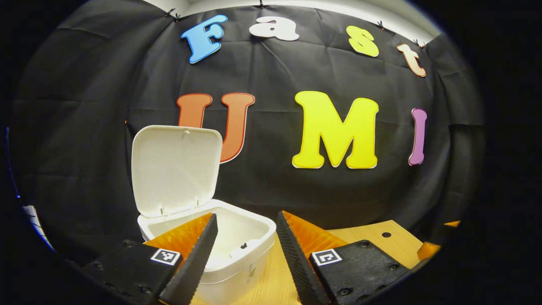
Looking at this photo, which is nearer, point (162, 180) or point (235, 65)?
point (162, 180)

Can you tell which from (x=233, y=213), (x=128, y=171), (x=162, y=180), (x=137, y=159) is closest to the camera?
(x=137, y=159)

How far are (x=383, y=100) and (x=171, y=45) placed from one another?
106.5 centimetres

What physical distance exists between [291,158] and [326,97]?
286 millimetres

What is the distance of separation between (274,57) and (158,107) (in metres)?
0.552

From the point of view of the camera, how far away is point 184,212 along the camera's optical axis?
11.10 inches

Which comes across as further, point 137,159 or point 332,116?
point 332,116

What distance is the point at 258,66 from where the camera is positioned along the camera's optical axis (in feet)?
1.828

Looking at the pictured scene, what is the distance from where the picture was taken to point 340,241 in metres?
0.085

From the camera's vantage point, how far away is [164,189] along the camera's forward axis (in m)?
0.240

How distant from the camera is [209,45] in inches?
21.56

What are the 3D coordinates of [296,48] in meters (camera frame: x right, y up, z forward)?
(0.124, 0.498, 0.546)

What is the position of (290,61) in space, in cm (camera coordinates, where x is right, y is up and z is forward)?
(8.9, 41.5, 54.9)

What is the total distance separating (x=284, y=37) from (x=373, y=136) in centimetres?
61.0

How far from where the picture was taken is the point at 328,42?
1.773 ft

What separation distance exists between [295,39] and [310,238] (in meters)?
0.789

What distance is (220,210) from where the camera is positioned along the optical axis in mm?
341

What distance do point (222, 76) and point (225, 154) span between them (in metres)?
0.357

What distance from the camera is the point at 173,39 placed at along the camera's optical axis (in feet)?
1.719

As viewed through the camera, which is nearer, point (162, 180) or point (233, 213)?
point (162, 180)

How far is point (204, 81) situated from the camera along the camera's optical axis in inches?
22.10

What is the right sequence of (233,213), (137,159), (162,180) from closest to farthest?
(137,159), (162,180), (233,213)

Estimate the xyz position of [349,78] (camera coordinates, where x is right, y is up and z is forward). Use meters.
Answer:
(0.333, 0.338, 0.541)
